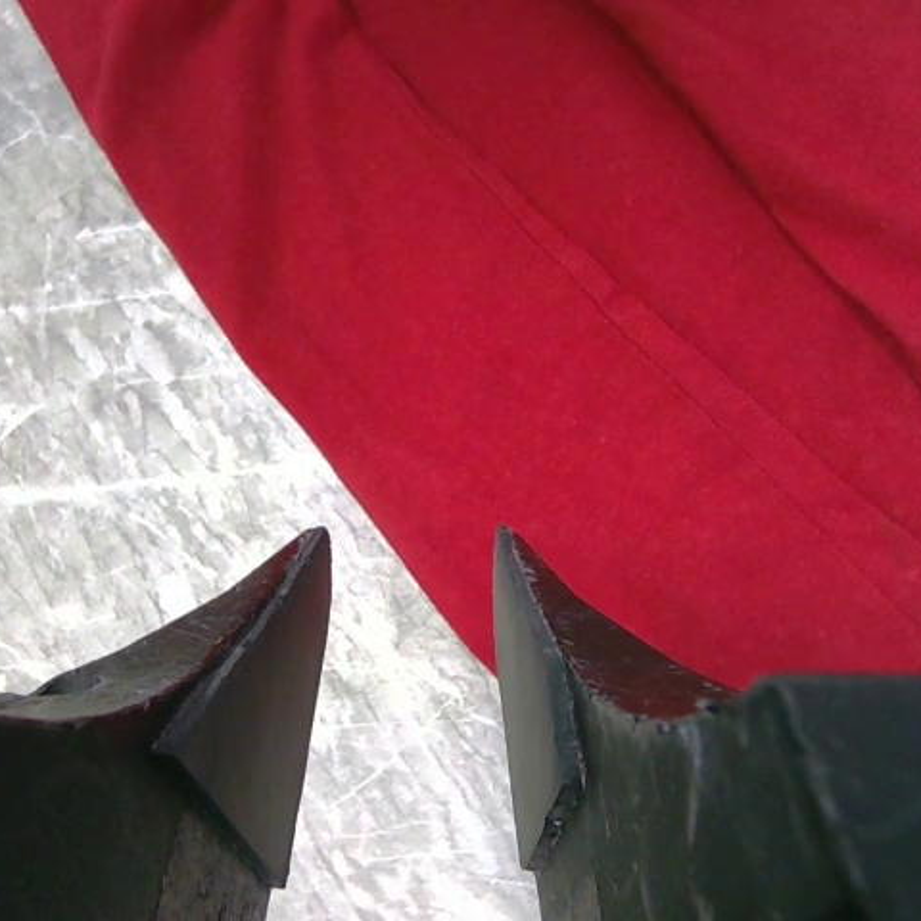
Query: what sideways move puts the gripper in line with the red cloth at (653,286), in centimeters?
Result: right by 7.5
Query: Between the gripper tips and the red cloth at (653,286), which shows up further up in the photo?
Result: the red cloth at (653,286)
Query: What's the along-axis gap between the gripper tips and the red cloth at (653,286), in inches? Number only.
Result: 4.7
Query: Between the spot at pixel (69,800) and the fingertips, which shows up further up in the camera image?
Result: the fingertips
